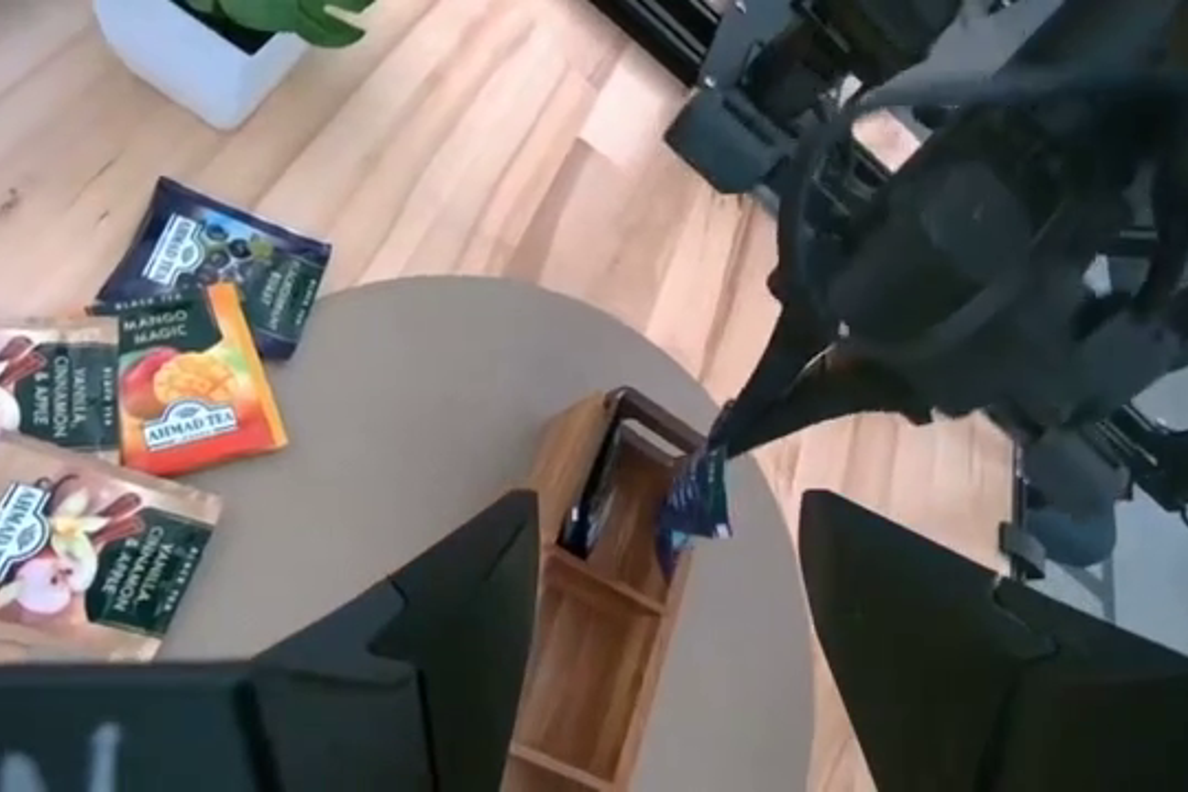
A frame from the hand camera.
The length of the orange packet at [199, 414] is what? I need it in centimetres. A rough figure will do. It comes to about 7 centimetres.
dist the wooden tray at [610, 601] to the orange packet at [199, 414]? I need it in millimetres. Around 198 millimetres, point to point.
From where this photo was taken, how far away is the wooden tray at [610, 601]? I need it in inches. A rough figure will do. I'd say 13 inches.
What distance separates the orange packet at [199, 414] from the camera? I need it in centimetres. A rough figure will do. 29 centimetres or so.
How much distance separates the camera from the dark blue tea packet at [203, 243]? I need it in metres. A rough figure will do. Roughly 0.31 metres.
